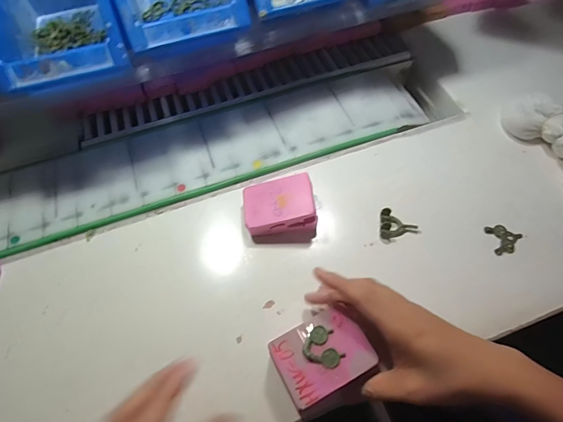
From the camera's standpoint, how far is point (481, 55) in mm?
526

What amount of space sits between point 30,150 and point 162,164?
7.36 inches

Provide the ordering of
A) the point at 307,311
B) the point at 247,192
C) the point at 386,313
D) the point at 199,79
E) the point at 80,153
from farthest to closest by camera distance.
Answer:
1. the point at 199,79
2. the point at 80,153
3. the point at 247,192
4. the point at 307,311
5. the point at 386,313

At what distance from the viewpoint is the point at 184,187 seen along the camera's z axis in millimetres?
425

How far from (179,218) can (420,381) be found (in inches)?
11.59

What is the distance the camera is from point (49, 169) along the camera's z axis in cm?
44.6

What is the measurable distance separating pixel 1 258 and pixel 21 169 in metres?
0.127

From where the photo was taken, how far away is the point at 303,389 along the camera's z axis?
28.4 cm

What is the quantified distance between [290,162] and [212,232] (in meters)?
0.134

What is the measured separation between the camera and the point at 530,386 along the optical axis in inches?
10.31

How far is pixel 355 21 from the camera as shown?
43.1 centimetres

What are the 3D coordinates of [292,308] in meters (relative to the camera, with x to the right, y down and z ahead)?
(0.011, 0.099, 0.356)

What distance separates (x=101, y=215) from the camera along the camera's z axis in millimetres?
406

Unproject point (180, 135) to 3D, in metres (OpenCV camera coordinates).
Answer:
(-0.133, -0.100, 0.462)

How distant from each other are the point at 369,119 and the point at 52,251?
1.375 ft

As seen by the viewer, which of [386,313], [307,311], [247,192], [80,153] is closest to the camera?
[386,313]

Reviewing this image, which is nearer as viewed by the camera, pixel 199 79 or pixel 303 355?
pixel 303 355

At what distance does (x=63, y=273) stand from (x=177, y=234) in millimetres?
127

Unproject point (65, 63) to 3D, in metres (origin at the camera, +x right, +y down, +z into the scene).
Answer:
(-0.206, -0.140, 0.333)

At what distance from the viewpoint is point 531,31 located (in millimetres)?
545

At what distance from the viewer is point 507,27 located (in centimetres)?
54.6

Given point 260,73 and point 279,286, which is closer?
point 279,286

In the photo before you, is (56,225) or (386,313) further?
(56,225)
